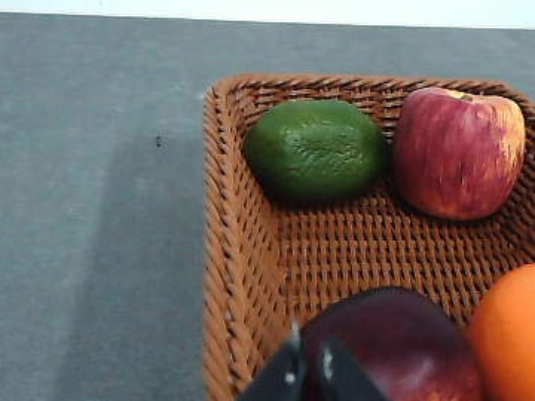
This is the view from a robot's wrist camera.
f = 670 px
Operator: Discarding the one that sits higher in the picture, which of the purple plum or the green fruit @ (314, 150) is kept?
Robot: The purple plum
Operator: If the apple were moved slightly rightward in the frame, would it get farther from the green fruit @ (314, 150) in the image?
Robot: Yes
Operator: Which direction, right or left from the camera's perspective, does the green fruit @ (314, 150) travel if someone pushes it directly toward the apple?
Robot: Right
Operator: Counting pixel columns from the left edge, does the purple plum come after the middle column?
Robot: Yes
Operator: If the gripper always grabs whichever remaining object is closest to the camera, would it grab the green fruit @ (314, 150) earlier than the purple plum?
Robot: No
